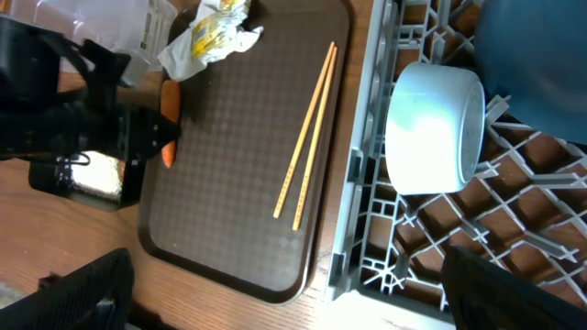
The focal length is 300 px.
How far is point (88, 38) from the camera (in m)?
0.599
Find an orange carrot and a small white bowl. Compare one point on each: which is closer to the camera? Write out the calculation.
Orange carrot: pixel (170, 88), depth: about 46.0 cm
Small white bowl: pixel (435, 124), depth: about 20.9 cm
Depths: 20.9 < 46.0
Closer to the camera: small white bowl
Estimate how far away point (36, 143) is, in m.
0.274
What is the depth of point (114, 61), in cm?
33.7
